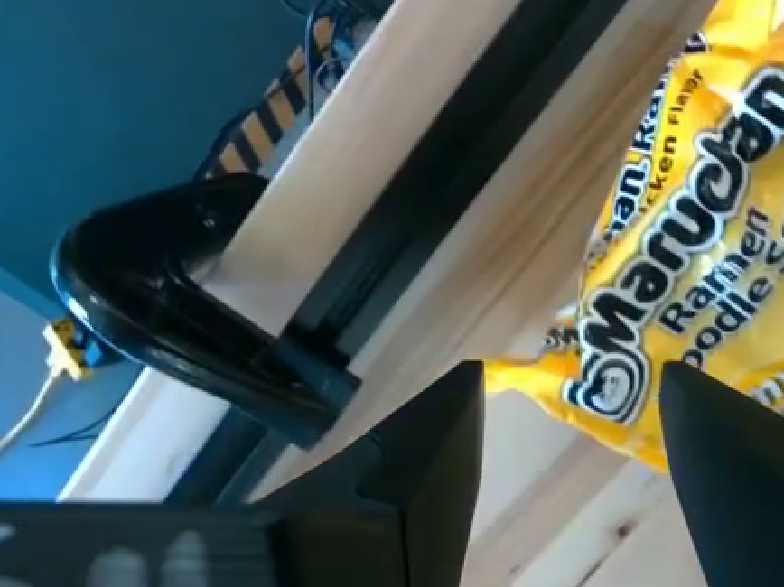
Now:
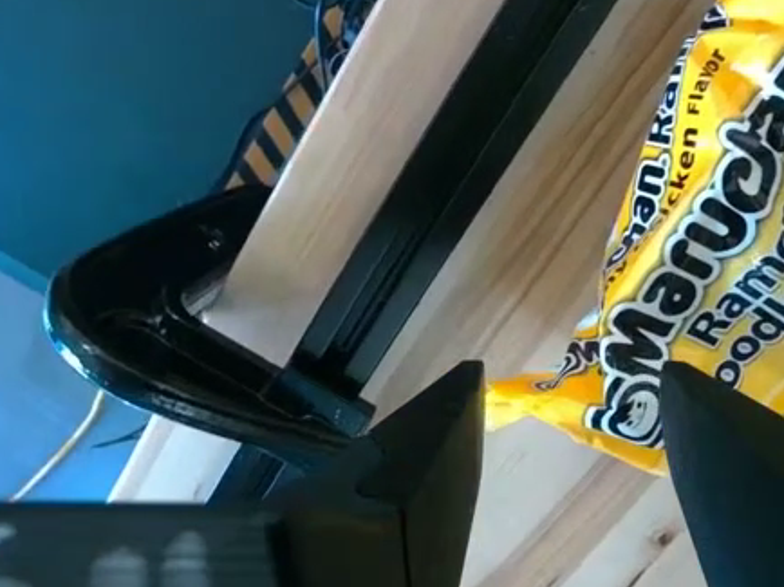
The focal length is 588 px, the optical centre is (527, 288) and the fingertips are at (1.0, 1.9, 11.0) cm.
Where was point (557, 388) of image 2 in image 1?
[538, 363]
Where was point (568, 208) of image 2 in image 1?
[551, 210]
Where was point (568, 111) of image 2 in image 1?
[558, 121]
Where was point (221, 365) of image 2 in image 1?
[217, 330]
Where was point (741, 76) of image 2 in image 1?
[716, 94]
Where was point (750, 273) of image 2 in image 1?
[716, 268]
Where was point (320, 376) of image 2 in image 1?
[311, 348]
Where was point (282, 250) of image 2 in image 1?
[281, 230]
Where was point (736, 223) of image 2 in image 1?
[706, 221]
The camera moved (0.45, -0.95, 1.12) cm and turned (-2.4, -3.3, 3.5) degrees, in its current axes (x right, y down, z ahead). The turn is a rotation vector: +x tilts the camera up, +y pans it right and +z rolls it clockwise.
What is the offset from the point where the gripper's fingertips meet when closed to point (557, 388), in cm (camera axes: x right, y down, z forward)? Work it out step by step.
Same point in image 1: (538, 363)
Lens distortion: small
Without the rotation = (538, 363) rotated by (2.4, 3.3, -3.5) degrees = (576, 336)
Parallax in y = 336 - 388 = -52 px
Pixels from centre = 336 - 288 = 48 px
Depth = (focal length · move down - pixels from centre · move ahead) / parallax = (588 · (-0.95) - 48 · 1.12) / (-52) = (-558.6 - 53.76) / (-52) = -612.36 / (-52) = 11.8 cm
Right of the camera = (x - centre x) · depth / focal length = (557 - 527) · 11.8 / 588 = 0.6 cm
Down from the camera = (y - centre y) · depth / focal length = (388 - 288) · 11.8 / 588 = 2.0 cm
Offset = (right, down, depth) - fingertips = (0.6, 2.0, 11.8) - (1.0, 1.9, 11.0) = (-0.4, 0.1, 0.8) cm
Between the fingers? maybe
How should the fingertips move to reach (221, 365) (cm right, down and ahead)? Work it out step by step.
Same point in image 1: (217, 330)
Lens distortion: small
Without the rotation = (217, 330) rotated by (2.4, 3.3, -3.5) degrees = (262, 322)
Parallax in y = 322 - 365 = -43 px
Pixels from centre = 322 - 288 = 34 px
Depth = (focal length · move down - pixels from centre · move ahead) / parallax = (588 · (-0.95) - 34 · 1.12) / (-43) = (-558.6 - 38.08) / (-43) = -596.68 / (-43) = 13.9 cm
Right of the camera = (x - centre x) · depth / focal length = (221 - 527) · 13.9 / 588 = -7.2 cm
Down from the camera = (y - centre y) · depth / focal length = (365 - 288) · 13.9 / 588 = 1.8 cm
Offset = (right, down, depth) - fingertips = (-7.2, 1.8, 13.9) - (1.0, 1.9, 11.0) = (-8.2, -0.1, 2.9) cm
Between the fingers? no
